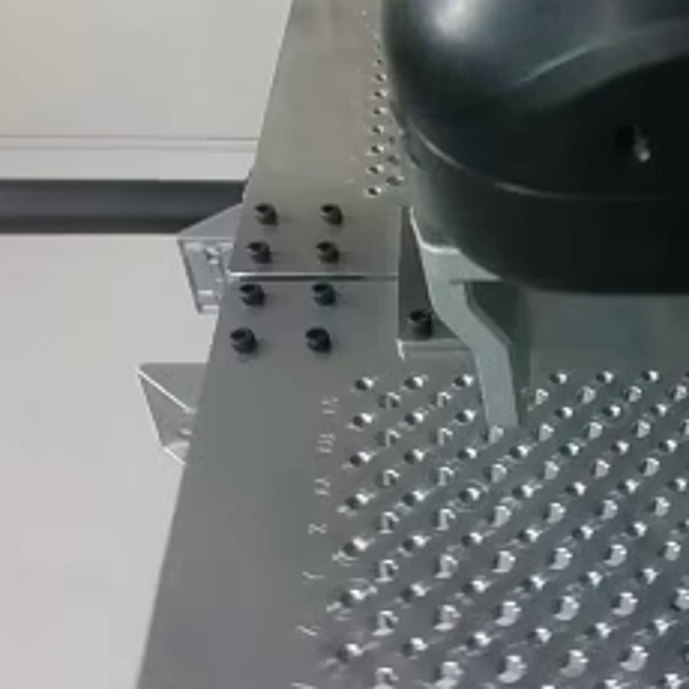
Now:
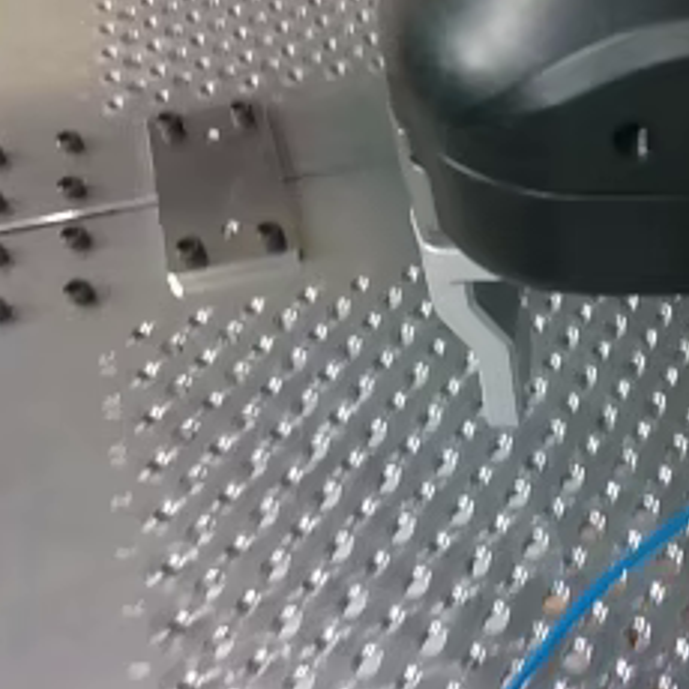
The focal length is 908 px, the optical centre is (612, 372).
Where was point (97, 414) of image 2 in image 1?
[312, 445]
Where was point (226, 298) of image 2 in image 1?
[441, 368]
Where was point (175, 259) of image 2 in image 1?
[405, 326]
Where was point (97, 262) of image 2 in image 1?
[337, 316]
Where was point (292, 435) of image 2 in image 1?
[478, 500]
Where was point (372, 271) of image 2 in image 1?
[573, 368]
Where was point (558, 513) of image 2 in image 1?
out of view
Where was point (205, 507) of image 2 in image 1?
[391, 549]
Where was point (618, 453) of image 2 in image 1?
out of view
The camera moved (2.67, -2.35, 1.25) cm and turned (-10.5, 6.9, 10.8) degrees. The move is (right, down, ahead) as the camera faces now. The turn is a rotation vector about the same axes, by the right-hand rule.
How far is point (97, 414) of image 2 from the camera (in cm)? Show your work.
Same point in image 1: (312, 445)
Lens distortion: small
With the camera's turn undone = (312, 445) rotated by (10.5, -6.9, -10.8) degrees = (191, 347)
Disparity in x = 191 - 97 = 94 px
Pixels from centre = 191 - 612 = -421 px
Depth = (focal length × move right - pixels from centre × move ahead) / disparity = (908 × 2.67 - (-421) × 1.25) / 94 = (2424.36 - (-526.25)) / 94 = 2950.61 / 94 = 31.4 cm
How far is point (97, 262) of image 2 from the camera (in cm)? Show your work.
Same point in image 1: (337, 316)
Lens distortion: small
With the camera's turn undone = (337, 316) rotated by (10.5, -6.9, -10.8) degrees = (182, 207)
Disparity in x = 182 - 97 = 85 px
Pixels from centre = 182 - 612 = -430 px
Depth = (focal length × move right - pixels from centre × move ahead) / disparity = (908 × 2.67 - (-430) × 1.25) / 85 = (2424.36 - (-537.5)) / 85 = 2961.86 / 85 = 34.8 cm
